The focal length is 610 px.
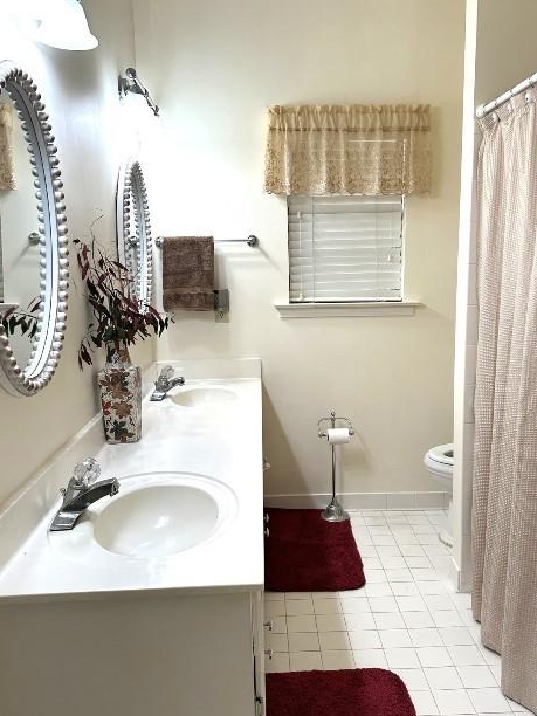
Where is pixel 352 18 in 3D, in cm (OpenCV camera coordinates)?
(42, -168, 297)

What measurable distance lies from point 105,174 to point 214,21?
1.27 m

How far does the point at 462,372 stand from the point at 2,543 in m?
1.72

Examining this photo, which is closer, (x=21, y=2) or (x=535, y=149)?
(x=21, y=2)

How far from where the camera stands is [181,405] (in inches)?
111

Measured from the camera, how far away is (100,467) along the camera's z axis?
66.1 inches

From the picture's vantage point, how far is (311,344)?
10.6 feet

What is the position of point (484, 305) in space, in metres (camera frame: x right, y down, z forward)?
(0.78, -0.19, 2.18)

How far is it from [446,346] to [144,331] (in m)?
1.79

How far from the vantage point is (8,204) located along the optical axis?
1.38m

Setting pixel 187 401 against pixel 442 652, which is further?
pixel 187 401

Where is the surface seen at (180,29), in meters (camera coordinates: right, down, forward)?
(-0.43, -1.60, 2.98)

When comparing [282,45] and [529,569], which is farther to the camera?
[282,45]

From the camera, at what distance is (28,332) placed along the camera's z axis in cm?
148

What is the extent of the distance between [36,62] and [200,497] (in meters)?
1.19

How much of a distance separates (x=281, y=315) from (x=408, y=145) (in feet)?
3.49

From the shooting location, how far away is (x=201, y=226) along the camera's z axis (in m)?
3.13

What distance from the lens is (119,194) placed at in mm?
2388

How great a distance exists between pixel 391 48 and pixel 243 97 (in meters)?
0.77

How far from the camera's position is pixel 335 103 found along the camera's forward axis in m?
3.03

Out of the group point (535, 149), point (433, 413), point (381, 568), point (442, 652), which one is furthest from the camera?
point (433, 413)

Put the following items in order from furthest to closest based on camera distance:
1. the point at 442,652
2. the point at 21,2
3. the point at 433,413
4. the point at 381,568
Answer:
the point at 433,413
the point at 381,568
the point at 442,652
the point at 21,2

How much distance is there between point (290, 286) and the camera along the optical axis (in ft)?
10.5
